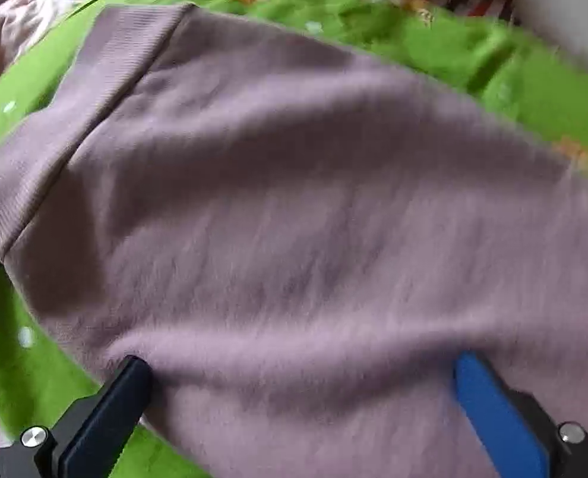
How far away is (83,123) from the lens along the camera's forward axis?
132mm

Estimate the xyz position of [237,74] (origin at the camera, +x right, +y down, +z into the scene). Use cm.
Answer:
(-2.5, -7.2, 14.7)

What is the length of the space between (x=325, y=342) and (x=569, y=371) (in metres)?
0.090

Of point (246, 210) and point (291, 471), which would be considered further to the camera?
point (246, 210)

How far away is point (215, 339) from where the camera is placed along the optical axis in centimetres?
10.6

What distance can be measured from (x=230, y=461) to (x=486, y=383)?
74 mm

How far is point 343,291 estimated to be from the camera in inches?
4.42

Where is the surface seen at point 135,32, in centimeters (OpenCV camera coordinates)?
(-8.2, -10.7, 15.5)

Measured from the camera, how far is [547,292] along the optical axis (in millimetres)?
112

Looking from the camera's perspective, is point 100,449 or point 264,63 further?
point 264,63

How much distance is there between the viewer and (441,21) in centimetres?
26.0

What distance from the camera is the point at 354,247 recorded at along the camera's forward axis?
12.0 cm

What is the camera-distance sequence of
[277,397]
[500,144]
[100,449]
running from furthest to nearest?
[500,144] > [277,397] > [100,449]

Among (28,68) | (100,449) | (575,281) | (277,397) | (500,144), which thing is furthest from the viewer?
(28,68)

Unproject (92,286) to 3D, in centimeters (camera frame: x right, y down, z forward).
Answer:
(-7.2, 1.6, 11.6)

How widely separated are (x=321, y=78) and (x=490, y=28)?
11.22 inches

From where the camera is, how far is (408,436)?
89 millimetres

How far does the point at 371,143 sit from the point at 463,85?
13.3cm

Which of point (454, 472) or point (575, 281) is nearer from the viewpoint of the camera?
point (454, 472)

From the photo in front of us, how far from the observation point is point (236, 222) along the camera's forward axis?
12.4 cm

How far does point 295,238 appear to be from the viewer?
121mm

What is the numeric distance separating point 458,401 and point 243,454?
0.213 ft

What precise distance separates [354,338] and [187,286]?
2.18 inches
